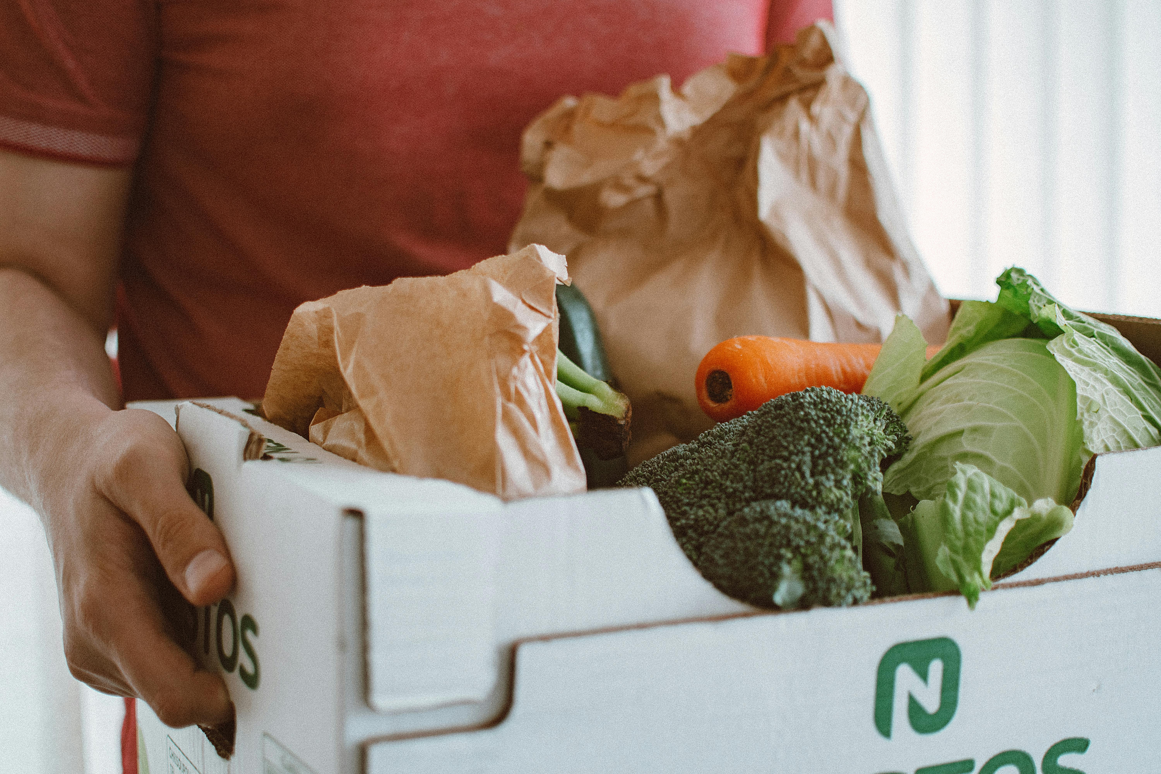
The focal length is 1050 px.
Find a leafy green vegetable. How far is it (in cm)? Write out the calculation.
Position in the image: (994, 424)
Opposite edges: (913, 435), (1075, 412)
Apparent span = sqrt((1075 - 913)**2 + (435 - 412)**2) = 164 px
True span ~ 8.3 cm
Distance = focal length * true span / apparent span = 1050 * 8.3 / 164 = 53.1 cm
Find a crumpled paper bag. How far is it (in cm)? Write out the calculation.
Position in the image: (723, 222)
Opposite edges: (511, 243), (897, 204)
Apparent span = sqrt((897 - 511)**2 + (243 - 204)**2) = 388 px
True span ~ 26.4 cm
Distance = focal length * true span / apparent span = 1050 * 26.4 / 388 = 71.4 cm
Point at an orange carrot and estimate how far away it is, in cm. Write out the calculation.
Position in the image: (778, 370)
Opposite edges: (697, 382), (938, 347)
Apparent span = sqrt((938 - 697)**2 + (382 - 347)**2) = 244 px
True span ~ 14.6 cm
Distance = focal length * true span / apparent span = 1050 * 14.6 / 244 = 62.8 cm
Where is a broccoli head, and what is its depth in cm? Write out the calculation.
Position in the image: (779, 497)
Opposite edges: (679, 543), (907, 434)
Apparent span = sqrt((907 - 679)**2 + (543 - 434)**2) = 253 px
True span ~ 10.4 cm
Distance = focal length * true span / apparent span = 1050 * 10.4 / 253 = 43.2 cm
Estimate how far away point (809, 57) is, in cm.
71.0
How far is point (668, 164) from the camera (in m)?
0.72
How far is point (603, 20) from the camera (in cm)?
80.9
